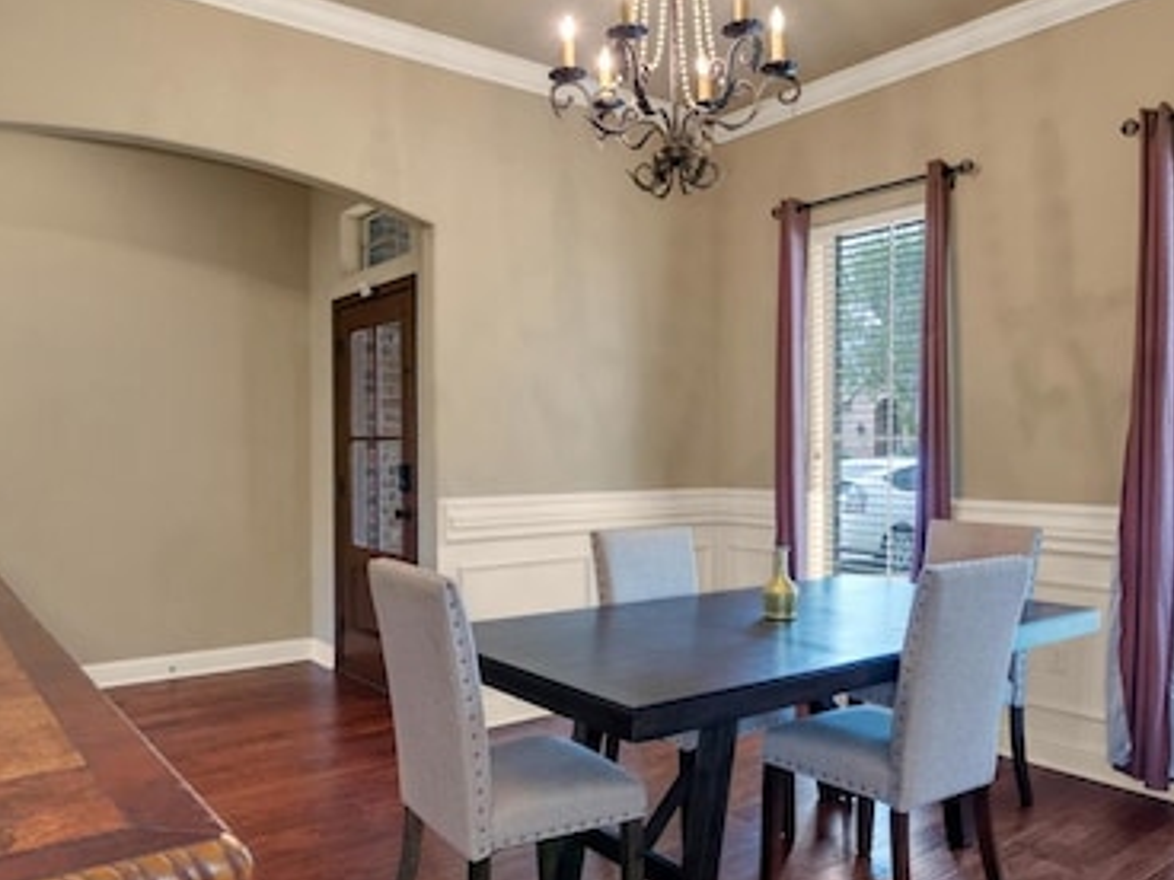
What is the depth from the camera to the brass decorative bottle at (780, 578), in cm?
302.5
